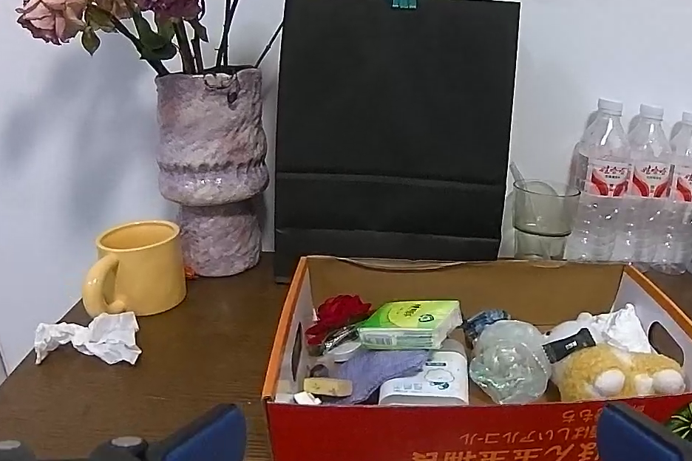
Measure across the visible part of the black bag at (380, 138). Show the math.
Physical size: about 24.8 cm
Endpoints: (276, 133), (507, 145)
Size in pixels = sqrt((507 - 276)^2 + (145 - 133)^2) = 231 px
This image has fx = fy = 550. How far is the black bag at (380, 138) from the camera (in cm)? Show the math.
Distance from the camera = focal length * physical size / size in pixels = 550 * 24.8 / 231 = 59.0 cm
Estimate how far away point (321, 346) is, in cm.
46.4
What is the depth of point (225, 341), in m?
0.499
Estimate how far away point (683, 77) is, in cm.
66.6
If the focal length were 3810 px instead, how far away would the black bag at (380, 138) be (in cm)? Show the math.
Distance from the camera = focal length * physical size / size in pixels = 3810 * 24.8 / 231 = 409.0 cm
